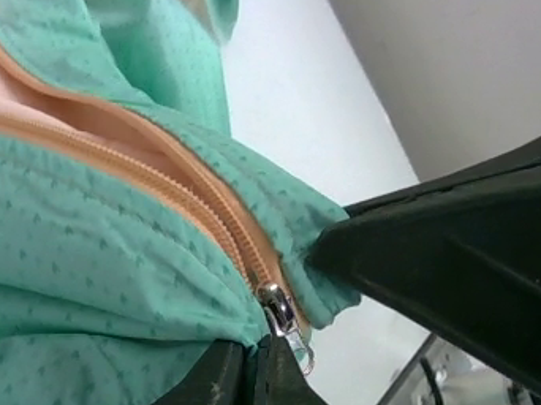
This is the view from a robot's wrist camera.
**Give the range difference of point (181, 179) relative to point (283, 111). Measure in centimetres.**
-36.3 centimeters

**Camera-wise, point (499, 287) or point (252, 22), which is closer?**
Point (499, 287)

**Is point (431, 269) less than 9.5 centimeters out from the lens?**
Nope

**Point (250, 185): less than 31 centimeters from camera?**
Yep

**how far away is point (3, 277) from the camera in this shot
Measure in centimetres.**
15.5 centimeters

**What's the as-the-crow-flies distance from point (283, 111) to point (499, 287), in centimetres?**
38.7 centimeters

